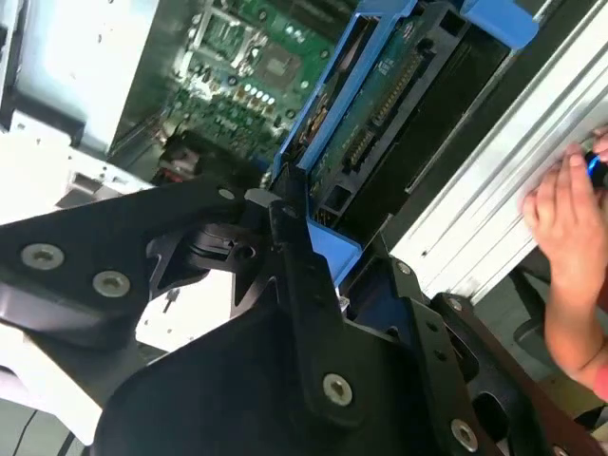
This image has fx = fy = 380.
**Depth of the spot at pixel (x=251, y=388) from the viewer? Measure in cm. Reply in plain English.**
It's roughly 6.7cm from the lens.

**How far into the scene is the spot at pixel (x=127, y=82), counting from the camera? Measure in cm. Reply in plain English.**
I'd estimate 28.9cm.

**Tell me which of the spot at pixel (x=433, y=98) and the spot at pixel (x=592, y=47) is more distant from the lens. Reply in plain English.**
The spot at pixel (x=592, y=47) is farther.

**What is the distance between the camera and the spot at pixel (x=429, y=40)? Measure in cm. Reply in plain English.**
Roughly 10.6cm from the viewpoint.

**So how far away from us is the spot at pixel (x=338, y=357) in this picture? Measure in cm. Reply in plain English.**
Looks like 7.2cm.

